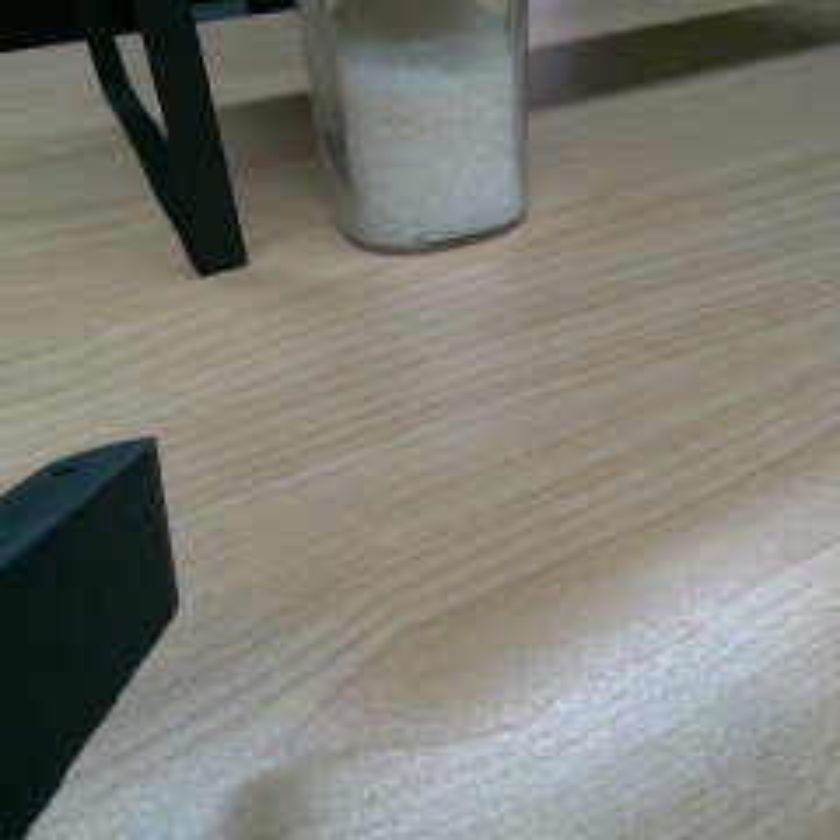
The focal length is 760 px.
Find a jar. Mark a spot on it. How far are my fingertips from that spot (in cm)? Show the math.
Where the fingertips would meet: pixel (527, 470), depth ≈ 11.4 cm
Jar: pixel (414, 61), depth ≈ 25.6 cm
Ahead = object depth − fingertip depth = 25.6 − 11.4 = 14.2 cm
Right of the fingertips ≈ -2.6 cm
Down from the fingertips ≈ -12.9 cm
Total distance = √(ahead² + right² + down²) = √(14.2² + (-2.6)² + (-12.9)²) = 19.4 cm
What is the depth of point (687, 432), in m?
0.207
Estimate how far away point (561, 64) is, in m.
0.470
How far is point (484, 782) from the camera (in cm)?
13.8
